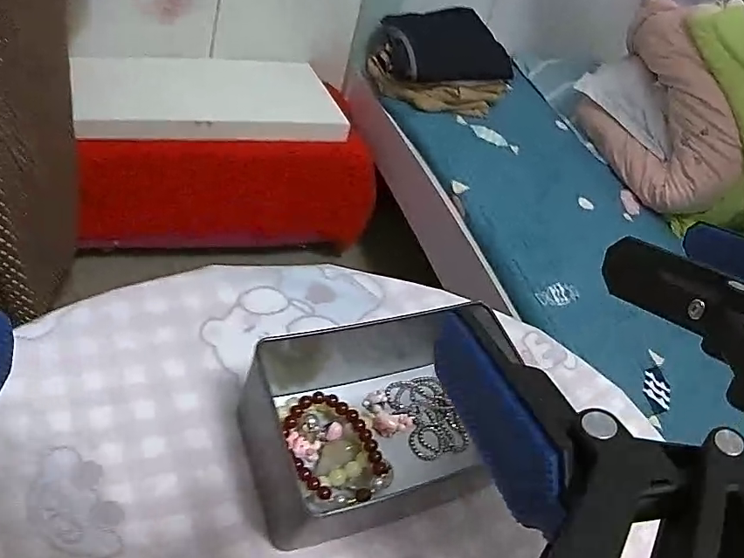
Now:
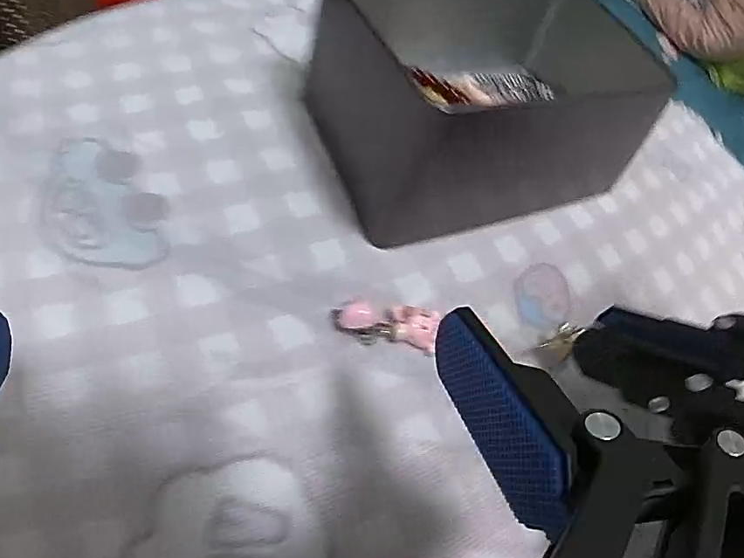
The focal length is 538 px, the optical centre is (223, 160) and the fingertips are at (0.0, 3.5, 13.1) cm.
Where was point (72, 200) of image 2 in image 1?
[52, 501]
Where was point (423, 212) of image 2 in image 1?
[316, 527]
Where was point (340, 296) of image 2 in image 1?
out of view
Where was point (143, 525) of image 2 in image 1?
out of view
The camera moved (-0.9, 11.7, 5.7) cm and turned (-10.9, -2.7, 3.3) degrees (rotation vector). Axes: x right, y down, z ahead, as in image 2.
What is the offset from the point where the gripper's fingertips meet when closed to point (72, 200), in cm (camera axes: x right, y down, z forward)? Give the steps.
Same point in image 1: (52, 501)
Lens distortion: too large to triangulate
Depth ≈ 20.0 cm
Right of the camera ≈ -5.8 cm
Down from the camera ≈ 1.5 cm
From the fingertips = (right, down, depth) - fingertips = (-5.8, 1.5, 20.0) - (0.0, 3.5, 13.1) = (-5.8, -2.0, 6.9) cm
Between the fingers? no
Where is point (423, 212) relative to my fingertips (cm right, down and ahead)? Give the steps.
Same point in image 1: (316, 527)
Lens distortion: too large to triangulate
Depth ≈ 17.7 cm
Right of the camera ≈ 6.9 cm
Down from the camera ≈ 1.8 cm
From the fingertips = (right, down, depth) - fingertips = (6.9, 1.8, 17.7) - (0.0, 3.5, 13.1) = (6.9, -1.7, 4.6) cm
Between the fingers? no
